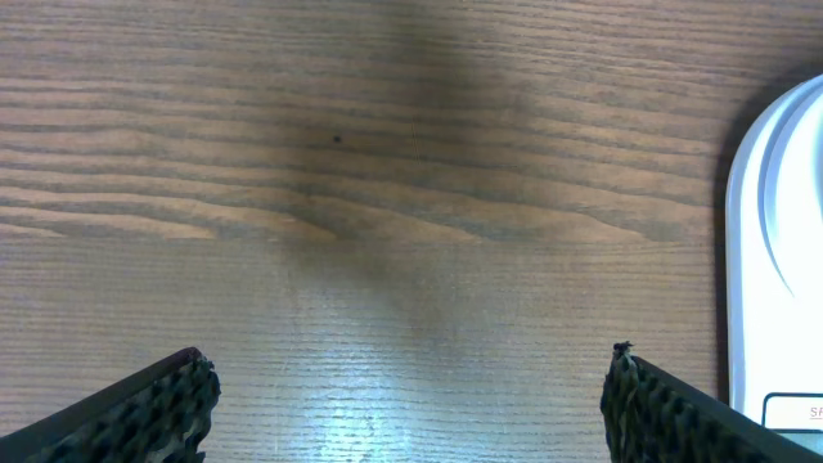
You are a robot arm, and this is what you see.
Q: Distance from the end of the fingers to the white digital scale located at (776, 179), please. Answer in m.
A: 0.204m
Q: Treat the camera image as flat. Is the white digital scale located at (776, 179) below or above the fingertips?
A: above
